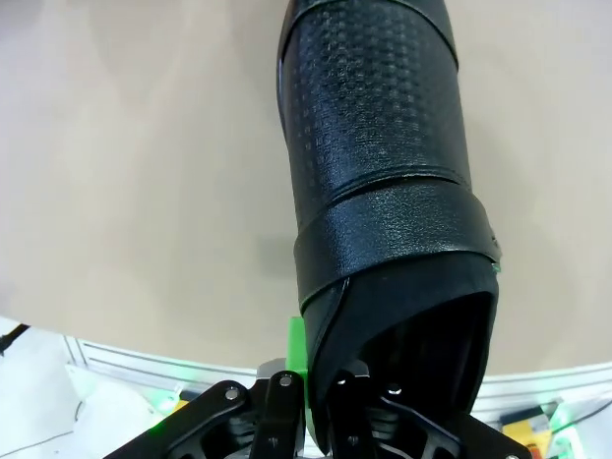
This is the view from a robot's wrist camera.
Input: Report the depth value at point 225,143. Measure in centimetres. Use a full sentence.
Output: Point 225,143 is at a depth of 21.2 centimetres.
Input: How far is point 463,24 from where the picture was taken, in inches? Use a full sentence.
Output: Measured from the camera, point 463,24 is 6.7 inches away.
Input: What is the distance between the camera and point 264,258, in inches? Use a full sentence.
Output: The estimated depth of point 264,258 from the camera is 9.3 inches.
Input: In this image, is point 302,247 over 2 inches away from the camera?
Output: Yes.
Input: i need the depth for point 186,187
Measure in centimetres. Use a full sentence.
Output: The depth of point 186,187 is 22.5 centimetres.
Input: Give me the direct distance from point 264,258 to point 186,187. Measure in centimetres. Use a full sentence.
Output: As the crow flies, point 264,258 to point 186,187 is 7.0 centimetres.
